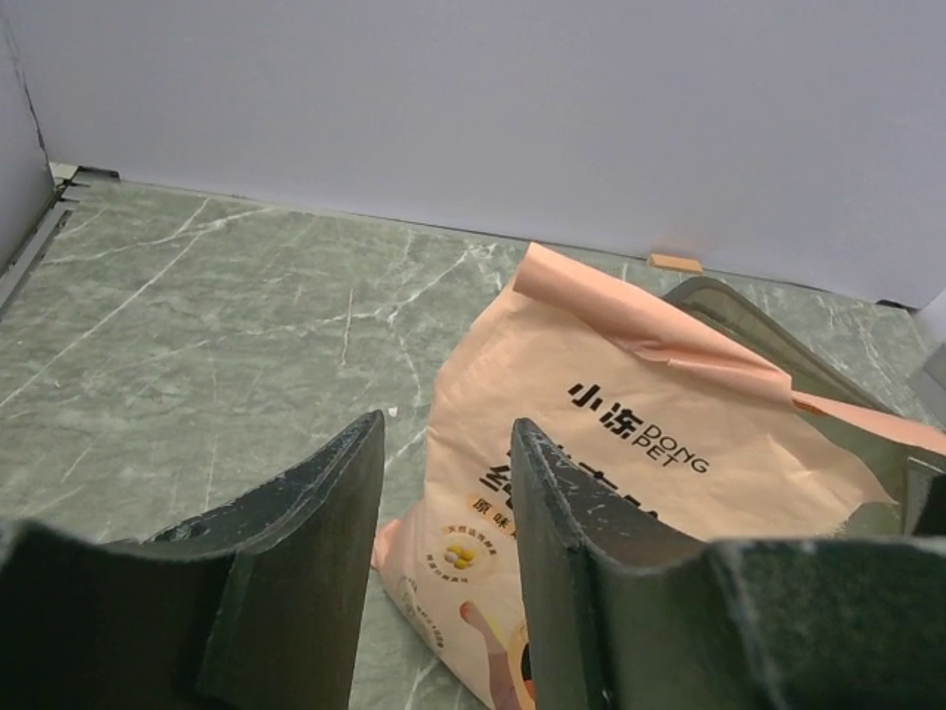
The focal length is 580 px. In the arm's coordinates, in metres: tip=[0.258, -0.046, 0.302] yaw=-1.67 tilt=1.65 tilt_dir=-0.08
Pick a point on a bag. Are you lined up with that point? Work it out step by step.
Bag: at (685, 422)
Where the gripper would land if lowered straight down: (339, 708)
Offset right in the image ≈ 0.111 m
Offset up in the image ≈ 0.061 m
Image right, in the arm's axes = (cos(yaw), sin(yaw)) = (cos(-1.67), sin(-1.67)) = (-0.099, -0.995)
Image up, in the arm's axes = (-sin(yaw), cos(yaw)) = (0.995, -0.099)
Move = offset right × image right + offset up × image up = 0.111 × (-0.099, -0.995) + 0.061 × (0.995, -0.099) = (0.050, -0.116) m
Goal = tip + move = (0.258, -0.046) + (0.050, -0.116) = (0.308, -0.162) m
Distance to move = √(0.050² + (-0.116)²) = 0.126 m
Lined up (within 0.02 m)? 0.126 ≥ 0.02, so no
